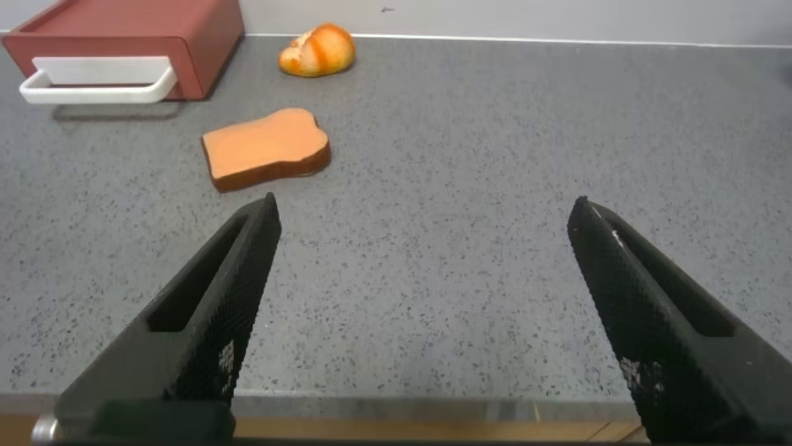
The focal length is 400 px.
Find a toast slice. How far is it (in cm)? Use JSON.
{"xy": [274, 148], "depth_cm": 39.1}
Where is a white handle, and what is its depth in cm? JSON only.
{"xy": [146, 68], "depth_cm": 45.2}
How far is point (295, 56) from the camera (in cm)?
52.4
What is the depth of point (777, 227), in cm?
35.7
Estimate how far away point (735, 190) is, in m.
0.391
